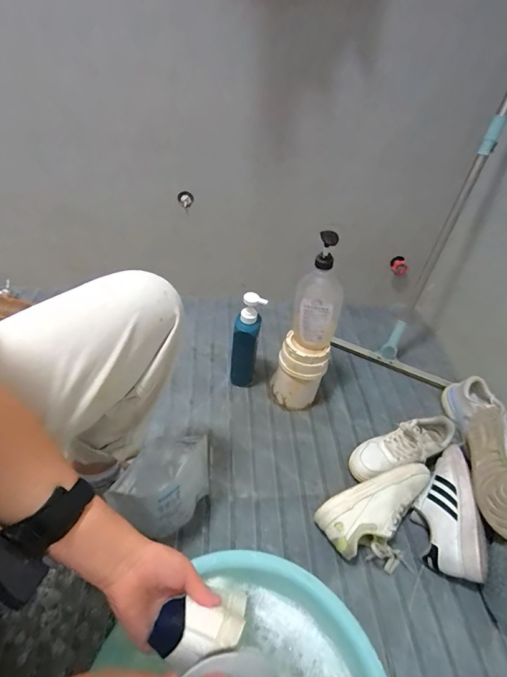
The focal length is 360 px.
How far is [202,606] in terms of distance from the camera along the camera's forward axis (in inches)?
15.63

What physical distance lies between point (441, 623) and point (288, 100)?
106.9cm

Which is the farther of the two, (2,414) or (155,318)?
(155,318)

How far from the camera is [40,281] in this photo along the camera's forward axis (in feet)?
3.529

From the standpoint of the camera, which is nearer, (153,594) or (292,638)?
(153,594)

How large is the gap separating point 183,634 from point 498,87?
2.586ft

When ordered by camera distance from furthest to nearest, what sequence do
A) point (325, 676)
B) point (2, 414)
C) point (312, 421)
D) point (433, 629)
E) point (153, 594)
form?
point (312, 421)
point (433, 629)
point (325, 676)
point (153, 594)
point (2, 414)

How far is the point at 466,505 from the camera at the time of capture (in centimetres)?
68.3

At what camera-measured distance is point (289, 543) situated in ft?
2.282

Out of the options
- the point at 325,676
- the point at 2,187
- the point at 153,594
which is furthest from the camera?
the point at 2,187

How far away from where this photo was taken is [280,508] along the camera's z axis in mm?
758

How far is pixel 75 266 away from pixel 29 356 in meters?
0.790

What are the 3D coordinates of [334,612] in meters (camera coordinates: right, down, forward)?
(0.113, 0.384, 0.517)

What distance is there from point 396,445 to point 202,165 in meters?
0.781

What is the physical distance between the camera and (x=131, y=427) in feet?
1.746

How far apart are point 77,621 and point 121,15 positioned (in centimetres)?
111.9

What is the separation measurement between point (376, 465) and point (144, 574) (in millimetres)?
528

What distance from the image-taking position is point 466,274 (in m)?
0.999

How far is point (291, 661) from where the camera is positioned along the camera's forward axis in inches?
20.20

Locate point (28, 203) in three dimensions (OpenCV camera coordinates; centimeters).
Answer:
(-62.8, -37.9, 100.5)

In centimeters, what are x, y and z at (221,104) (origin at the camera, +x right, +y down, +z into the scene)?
(-7.0, -50.5, 78.0)

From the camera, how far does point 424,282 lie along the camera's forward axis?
1.125 meters
